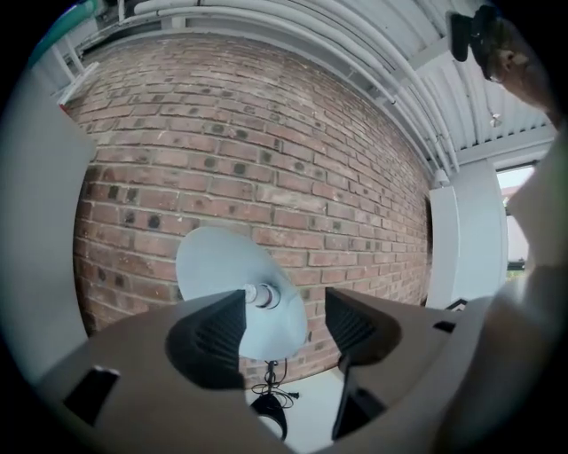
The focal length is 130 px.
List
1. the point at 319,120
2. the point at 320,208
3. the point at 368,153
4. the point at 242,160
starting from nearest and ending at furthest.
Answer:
the point at 242,160
the point at 320,208
the point at 319,120
the point at 368,153

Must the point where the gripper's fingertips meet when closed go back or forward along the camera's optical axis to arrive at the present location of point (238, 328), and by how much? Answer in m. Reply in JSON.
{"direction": "back", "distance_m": 0.021}

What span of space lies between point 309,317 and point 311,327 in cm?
4.7

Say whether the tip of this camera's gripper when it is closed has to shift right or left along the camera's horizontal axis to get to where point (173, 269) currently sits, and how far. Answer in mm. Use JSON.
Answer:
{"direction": "left", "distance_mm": 281}

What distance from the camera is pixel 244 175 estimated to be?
0.35 metres

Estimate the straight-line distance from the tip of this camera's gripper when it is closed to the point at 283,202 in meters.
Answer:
0.31

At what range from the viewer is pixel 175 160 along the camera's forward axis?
0.915ft

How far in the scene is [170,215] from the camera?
272 mm

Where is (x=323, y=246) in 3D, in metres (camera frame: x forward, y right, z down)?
(0.433, 0.129, 0.069)

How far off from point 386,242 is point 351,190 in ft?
1.16

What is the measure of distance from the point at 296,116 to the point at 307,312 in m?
0.72

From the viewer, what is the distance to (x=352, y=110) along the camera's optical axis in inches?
24.24

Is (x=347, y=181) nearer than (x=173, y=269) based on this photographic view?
No

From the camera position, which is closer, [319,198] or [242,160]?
[242,160]

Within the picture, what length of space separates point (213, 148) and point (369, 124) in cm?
95.5

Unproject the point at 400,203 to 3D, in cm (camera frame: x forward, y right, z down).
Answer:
(70.7, 75.5, -14.9)

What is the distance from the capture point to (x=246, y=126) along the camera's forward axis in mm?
361

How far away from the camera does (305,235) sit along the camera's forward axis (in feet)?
1.35

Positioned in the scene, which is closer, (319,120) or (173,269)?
(173,269)

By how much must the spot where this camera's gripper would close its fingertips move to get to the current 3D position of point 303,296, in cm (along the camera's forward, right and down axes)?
(28.2, 5.0, 16.9)

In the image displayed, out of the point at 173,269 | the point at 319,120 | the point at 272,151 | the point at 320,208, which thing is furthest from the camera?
the point at 319,120

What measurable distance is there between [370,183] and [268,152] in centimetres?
50.7

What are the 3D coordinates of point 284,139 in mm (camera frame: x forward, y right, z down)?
(409, -1, -296)

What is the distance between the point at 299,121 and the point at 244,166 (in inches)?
12.02

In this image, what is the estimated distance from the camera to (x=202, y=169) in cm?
30.8

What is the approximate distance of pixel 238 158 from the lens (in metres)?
0.35

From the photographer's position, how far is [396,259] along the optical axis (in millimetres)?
636
